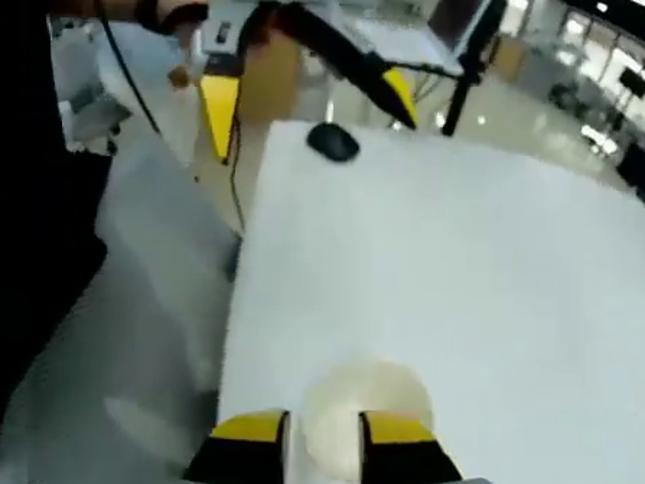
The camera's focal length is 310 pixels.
Input: Camera-to-point at x=510, y=325 range?
Output: 29.7 cm
Input: Which is closer: the worktop at x=536, y=301, the computer mouse at x=335, y=142?
Output: the worktop
Input: Tell me by how much the point at x=393, y=236 is farther from the camera than the point at x=139, y=309.
Output: 16.0 cm
Input: Tell me how far into the scene the point at x=316, y=16 sits, measured from the camera.
Output: 18.5 cm
Input: Who is nearer to the camera, the point at x=360, y=291 or the point at x=409, y=403?
Output: the point at x=409, y=403
Input: how far apart the worktop at x=536, y=301 and the computer mouse at x=335, y=142
Output: 36.8 cm
Input: More than 80 cm between the camera and the point at x=448, y=184? Write 1 for yes and 0 for no.
Output: 0
